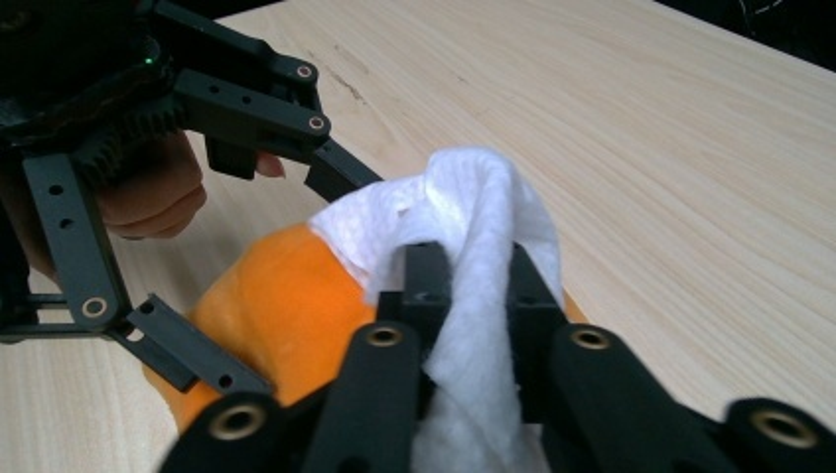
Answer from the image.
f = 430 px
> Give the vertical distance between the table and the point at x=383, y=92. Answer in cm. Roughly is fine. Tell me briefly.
Its height is 0 centimetres.
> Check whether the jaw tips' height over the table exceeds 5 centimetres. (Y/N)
Y.
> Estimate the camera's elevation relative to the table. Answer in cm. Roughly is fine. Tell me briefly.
It's 19 centimetres up.
